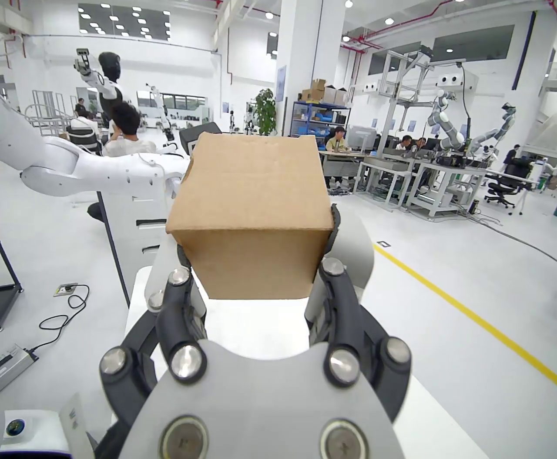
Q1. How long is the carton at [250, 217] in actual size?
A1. 11 centimeters.

